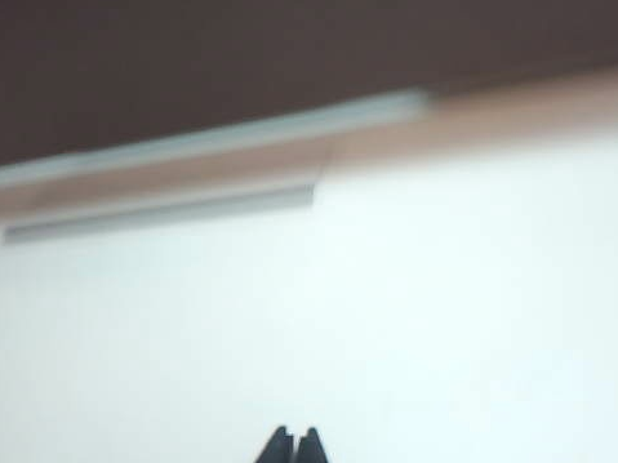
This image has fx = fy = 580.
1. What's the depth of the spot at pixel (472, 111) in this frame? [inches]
21.9 inches.
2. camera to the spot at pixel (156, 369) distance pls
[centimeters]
41.3 centimeters.
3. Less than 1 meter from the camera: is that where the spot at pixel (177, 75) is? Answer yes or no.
Yes.
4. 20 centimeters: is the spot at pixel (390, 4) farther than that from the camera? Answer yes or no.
Yes.
